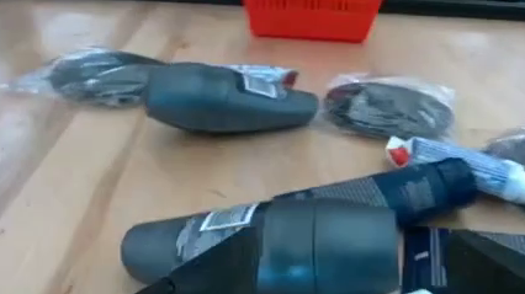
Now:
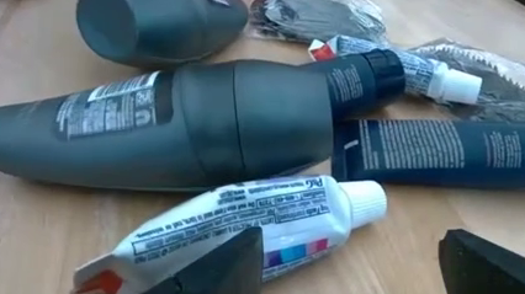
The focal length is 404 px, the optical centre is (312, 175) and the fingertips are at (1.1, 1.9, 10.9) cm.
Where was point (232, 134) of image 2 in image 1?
[309, 268]
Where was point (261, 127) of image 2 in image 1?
[335, 263]
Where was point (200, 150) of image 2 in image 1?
[281, 279]
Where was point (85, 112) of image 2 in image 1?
[197, 241]
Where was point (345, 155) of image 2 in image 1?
[415, 267]
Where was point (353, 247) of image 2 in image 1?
out of view
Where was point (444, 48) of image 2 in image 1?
[524, 138]
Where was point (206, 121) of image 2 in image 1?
[287, 255]
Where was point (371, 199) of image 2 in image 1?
out of view
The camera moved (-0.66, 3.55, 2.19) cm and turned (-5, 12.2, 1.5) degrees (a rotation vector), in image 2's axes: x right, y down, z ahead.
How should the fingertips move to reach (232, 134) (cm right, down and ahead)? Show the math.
In image 1: (309, 268)
Lens distortion: small
Without the rotation = (309, 268) rotated by (5, -12.2, -1.5) degrees = (224, 234)
Disparity in y = 234 - 134 = 100 px
Pixels from centre = 234 - 175 = 59 px
Depth = (focal length * move down - pixels from centre * move ahead) / disparity = (404 * 3.55 - 59 * 2.19) / 100 = (1434.2 - 129.21) / 100 = 1304.99 / 100 = 13.0 cm
Right of the camera = (x - centre x) * depth / focal length = (232 - 312) * 13.0 / 404 = -2.6 cm
Down from the camera = (y - centre y) * depth / focal length = (134 - 175) * 13.0 / 404 = -1.3 cm
Offset = (right, down, depth) - fingertips = (-2.6, -1.3, 13.0) - (1.1, 1.9, 10.9) = (-3.7, -3.2, 2.1) cm
Between the fingers? no
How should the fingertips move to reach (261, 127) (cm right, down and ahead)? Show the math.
In image 1: (335, 263)
Lens distortion: small
Without the rotation = (335, 263) rotated by (5, -12.2, -1.5) degrees = (251, 228)
Disparity in y = 228 - 127 = 101 px
Pixels from centre = 228 - 175 = 53 px
Depth = (focal length * move down - pixels from centre * move ahead) / disparity = (404 * 3.55 - 53 * 2.19) / 101 = (1434.2 - 116.07) / 101 = 1318.13 / 101 = 13.1 cm
Right of the camera = (x - centre x) * depth / focal length = (261 - 312) * 13.1 / 404 = -1.7 cm
Down from the camera = (y - centre y) * depth / focal length = (127 - 175) * 13.1 / 404 = -1.6 cm
Offset = (right, down, depth) - fingertips = (-1.7, -1.6, 13.1) - (1.1, 1.9, 10.9) = (-2.8, -3.5, 2.2) cm
Between the fingers? no
